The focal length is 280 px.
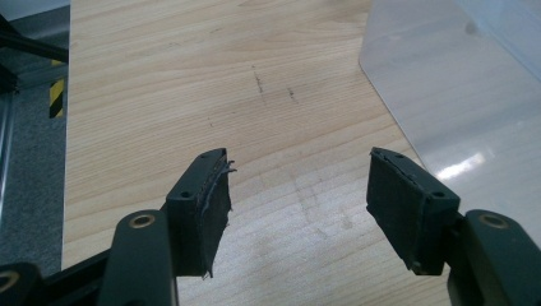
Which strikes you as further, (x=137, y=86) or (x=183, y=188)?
(x=137, y=86)

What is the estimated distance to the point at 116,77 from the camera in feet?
0.758

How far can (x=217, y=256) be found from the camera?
15.9cm

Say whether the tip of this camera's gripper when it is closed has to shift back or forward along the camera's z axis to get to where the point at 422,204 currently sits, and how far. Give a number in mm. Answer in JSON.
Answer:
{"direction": "back", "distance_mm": 41}

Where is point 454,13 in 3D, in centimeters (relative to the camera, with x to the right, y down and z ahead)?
(7.9, -6.0, 11.8)

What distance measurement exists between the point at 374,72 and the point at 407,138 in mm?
53

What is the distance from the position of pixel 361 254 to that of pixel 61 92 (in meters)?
1.264

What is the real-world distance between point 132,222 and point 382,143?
0.161 m

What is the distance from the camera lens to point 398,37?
6.33 inches

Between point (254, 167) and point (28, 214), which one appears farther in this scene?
point (28, 214)

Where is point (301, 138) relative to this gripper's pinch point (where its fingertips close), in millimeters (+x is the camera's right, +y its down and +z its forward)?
(11, -17, 77)

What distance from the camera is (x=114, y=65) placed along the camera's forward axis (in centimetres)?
23.7

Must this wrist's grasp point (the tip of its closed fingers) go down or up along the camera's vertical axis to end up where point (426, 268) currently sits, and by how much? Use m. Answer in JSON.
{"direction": "down", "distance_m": 0.025}

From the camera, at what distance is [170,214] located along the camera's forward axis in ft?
0.232

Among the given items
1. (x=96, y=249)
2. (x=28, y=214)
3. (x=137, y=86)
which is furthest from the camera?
(x=28, y=214)

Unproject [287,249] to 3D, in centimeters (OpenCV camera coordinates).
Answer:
(0.9, 5.5, 15.8)

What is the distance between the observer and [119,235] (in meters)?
0.062

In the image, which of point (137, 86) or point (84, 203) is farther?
point (137, 86)

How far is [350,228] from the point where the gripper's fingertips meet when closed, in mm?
70

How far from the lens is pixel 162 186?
7.15 inches

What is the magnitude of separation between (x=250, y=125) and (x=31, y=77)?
1.328 meters

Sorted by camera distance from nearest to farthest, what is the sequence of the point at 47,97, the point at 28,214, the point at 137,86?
the point at 137,86 → the point at 28,214 → the point at 47,97

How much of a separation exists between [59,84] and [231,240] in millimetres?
1247

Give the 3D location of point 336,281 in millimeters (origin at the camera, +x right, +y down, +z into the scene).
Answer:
(35, 69, 148)

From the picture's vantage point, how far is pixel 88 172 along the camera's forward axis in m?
0.191

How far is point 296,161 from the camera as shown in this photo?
0.183 metres

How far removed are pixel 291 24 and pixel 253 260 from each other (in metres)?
0.197
